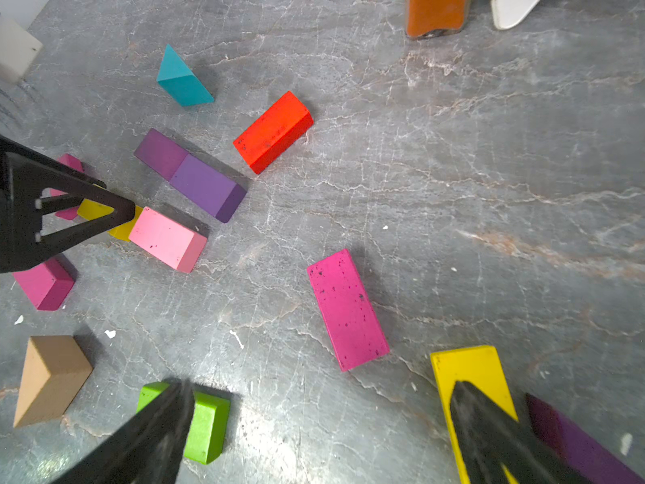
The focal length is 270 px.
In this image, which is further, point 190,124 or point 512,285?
point 190,124

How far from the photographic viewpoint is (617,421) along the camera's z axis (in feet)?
0.409

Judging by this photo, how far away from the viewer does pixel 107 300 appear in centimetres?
22.9

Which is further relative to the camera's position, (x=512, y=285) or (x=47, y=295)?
(x=47, y=295)

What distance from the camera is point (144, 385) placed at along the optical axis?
18.3cm

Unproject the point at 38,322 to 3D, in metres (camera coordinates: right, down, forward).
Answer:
(-0.258, 0.068, 0.245)

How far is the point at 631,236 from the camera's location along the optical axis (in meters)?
0.141

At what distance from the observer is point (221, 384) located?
0.182 meters

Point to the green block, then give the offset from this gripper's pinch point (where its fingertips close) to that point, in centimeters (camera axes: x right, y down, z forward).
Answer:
(211,422), offset (-6.7, 5.1, 6.7)

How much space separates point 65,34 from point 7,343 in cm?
38.8

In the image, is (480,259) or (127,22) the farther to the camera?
(127,22)

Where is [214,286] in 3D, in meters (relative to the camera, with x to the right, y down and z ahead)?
(-0.081, 0.031, 0.203)

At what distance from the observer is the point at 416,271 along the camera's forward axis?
0.166 m

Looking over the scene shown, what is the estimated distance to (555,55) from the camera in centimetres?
17.7

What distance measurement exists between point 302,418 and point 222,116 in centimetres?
23.6

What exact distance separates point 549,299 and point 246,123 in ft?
0.798

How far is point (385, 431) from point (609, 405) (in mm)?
104

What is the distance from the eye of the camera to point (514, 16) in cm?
18.1
